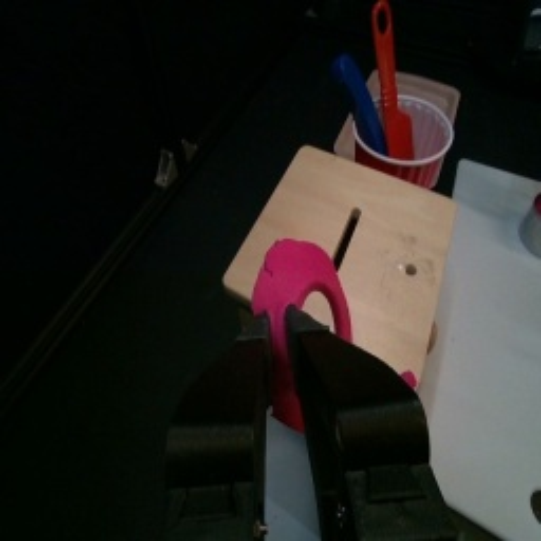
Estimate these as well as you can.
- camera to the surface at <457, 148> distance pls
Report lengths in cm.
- roughly 48.6 cm
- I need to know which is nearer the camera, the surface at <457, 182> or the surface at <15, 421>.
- the surface at <15, 421>
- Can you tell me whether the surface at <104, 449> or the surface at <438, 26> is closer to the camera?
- the surface at <104, 449>
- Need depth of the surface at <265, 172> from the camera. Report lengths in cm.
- roughly 50.4 cm
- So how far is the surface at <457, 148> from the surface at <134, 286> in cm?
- roughly 47.9 cm
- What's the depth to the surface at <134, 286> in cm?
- roughly 41.4 cm
